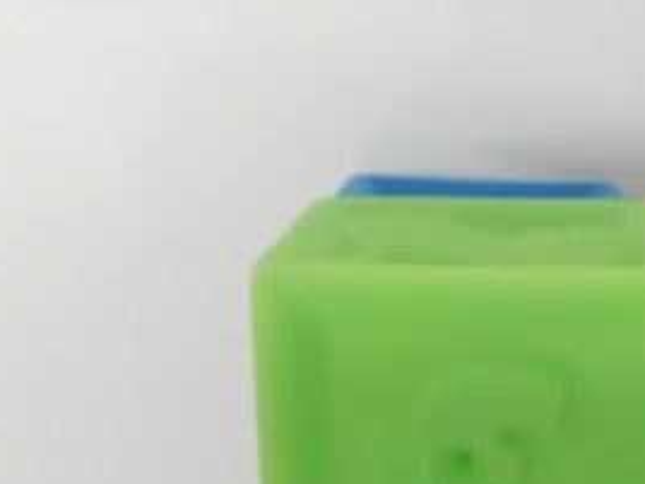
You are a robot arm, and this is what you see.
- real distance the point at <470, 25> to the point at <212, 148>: 5.6 cm.
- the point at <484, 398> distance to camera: 14.3 cm.
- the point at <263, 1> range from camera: 24.1 cm.
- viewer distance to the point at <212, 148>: 24.7 cm.
